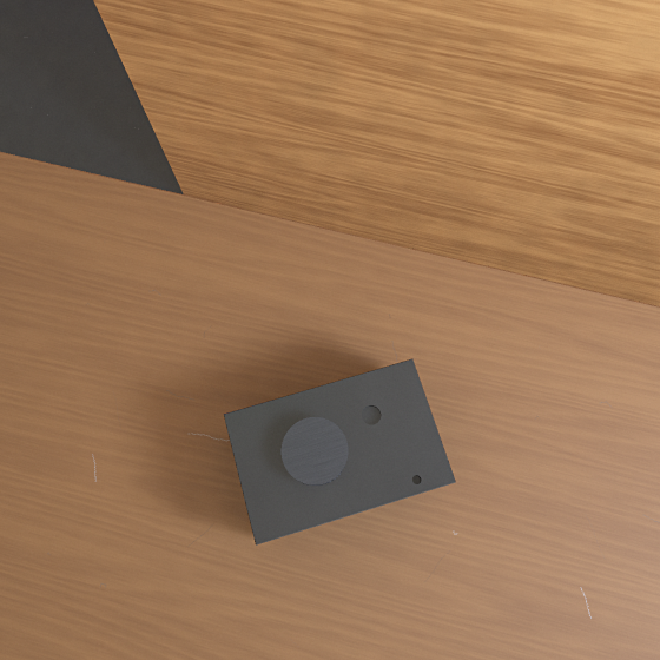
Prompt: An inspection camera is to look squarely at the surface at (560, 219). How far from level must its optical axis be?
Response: 0 degrees.

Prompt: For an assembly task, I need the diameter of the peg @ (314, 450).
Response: 4 cm.

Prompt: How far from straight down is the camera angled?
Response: 17 degrees.

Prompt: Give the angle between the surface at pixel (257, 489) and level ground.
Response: 0 degrees.

